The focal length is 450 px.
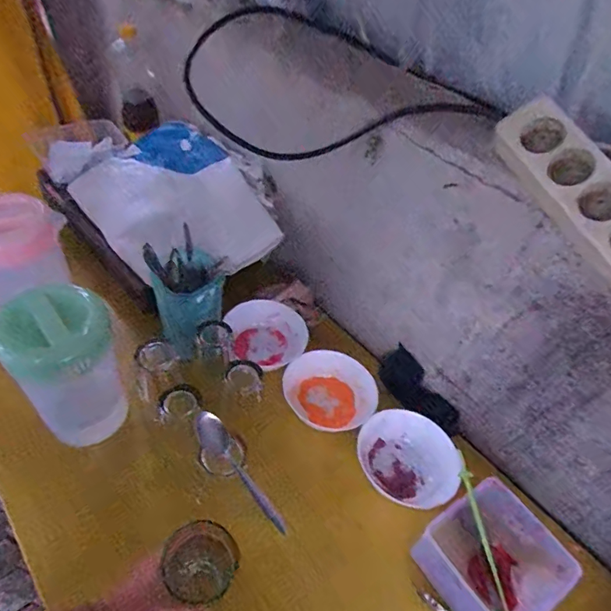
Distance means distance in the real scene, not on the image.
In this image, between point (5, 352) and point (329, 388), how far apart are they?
471mm

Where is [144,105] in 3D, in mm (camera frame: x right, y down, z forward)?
(-321, -395, 887)

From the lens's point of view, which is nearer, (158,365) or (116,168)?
(158,365)

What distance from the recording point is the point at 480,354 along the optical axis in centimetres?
64.7

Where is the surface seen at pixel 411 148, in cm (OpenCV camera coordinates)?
(12.7, -19.0, 57.5)

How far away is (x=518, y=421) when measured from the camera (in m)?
0.646

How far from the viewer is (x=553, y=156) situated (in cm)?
46.9

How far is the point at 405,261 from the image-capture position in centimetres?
67.7

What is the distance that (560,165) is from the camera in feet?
1.524

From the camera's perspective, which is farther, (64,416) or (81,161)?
(81,161)

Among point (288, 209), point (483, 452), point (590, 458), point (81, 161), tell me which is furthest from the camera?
point (81, 161)

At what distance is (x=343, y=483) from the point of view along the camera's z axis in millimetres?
657

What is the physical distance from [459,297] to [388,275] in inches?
4.65

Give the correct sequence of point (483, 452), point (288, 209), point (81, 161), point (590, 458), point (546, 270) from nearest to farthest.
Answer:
1. point (546, 270)
2. point (590, 458)
3. point (483, 452)
4. point (288, 209)
5. point (81, 161)

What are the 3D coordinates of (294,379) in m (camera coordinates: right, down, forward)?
(-0.019, 0.121, 0.720)

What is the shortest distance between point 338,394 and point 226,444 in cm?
27.0

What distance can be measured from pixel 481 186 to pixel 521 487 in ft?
1.462

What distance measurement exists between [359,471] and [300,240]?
1.274ft

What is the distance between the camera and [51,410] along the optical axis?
557 millimetres

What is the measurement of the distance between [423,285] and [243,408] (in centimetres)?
31.4

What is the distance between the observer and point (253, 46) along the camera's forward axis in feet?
2.387

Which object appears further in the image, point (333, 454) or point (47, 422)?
point (333, 454)

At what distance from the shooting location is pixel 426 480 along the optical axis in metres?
0.654
